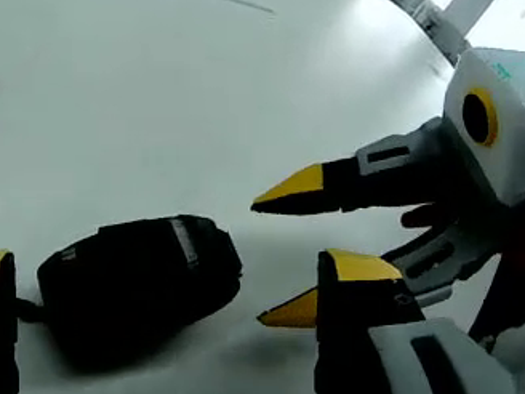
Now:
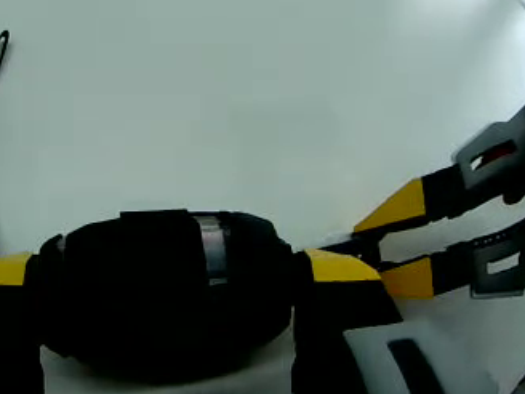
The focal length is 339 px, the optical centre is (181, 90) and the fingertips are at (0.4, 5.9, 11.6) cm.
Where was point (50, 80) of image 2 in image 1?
[19, 120]
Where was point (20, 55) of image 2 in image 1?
out of view
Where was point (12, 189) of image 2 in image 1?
out of view
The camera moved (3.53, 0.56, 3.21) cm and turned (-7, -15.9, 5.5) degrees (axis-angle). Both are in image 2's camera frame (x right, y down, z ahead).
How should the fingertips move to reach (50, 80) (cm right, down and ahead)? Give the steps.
Same point in image 1: (19, 120)
Lens distortion: too large to triangulate
Depth ≈ 20.0 cm
Right of the camera ≈ -8.2 cm
Down from the camera ≈ -0.6 cm
From the fingertips = (right, down, depth) - fingertips = (-8.2, -0.6, 20.0) - (0.4, 5.9, 11.6) = (-8.6, -6.5, 8.4) cm
Is that point where the fingertips would close? no
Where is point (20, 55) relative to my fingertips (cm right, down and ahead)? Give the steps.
Same point in image 1: out of view, so can't triangulate
Depth ≈ 20.9 cm
Right of the camera ≈ -10.9 cm
Down from the camera ≈ -2.4 cm
From the fingertips = (right, down, depth) - fingertips = (-10.9, -2.4, 20.9) - (0.4, 5.9, 11.6) = (-11.3, -8.3, 9.3) cm
Is that point where the fingertips would close? no
